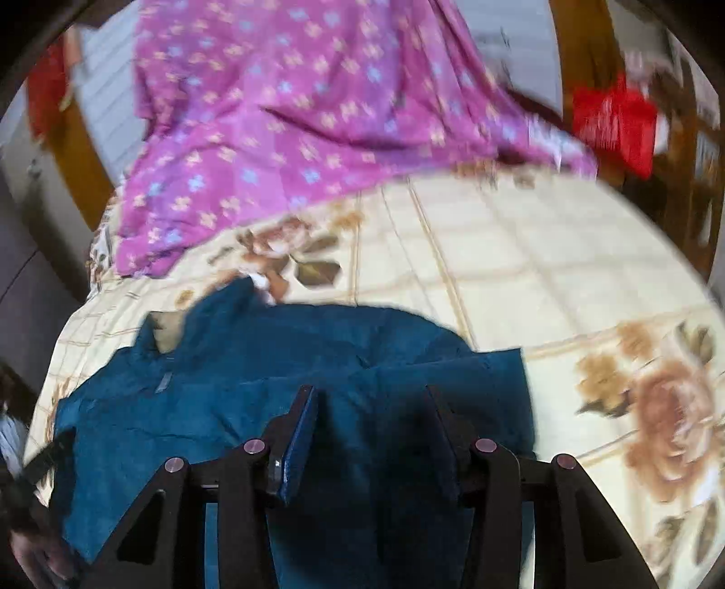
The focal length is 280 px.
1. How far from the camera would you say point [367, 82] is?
It's about 50.0 centimeters away.
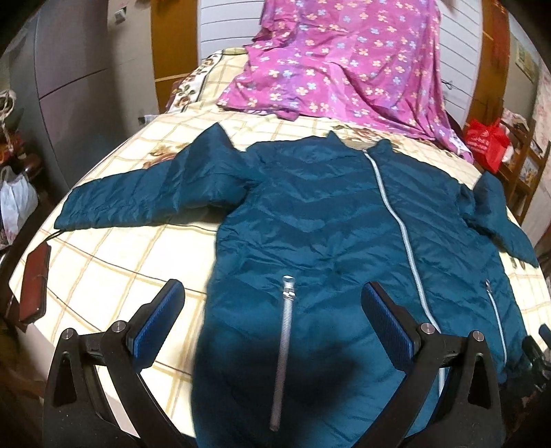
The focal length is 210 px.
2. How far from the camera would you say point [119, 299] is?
It's about 21.1 centimeters away.
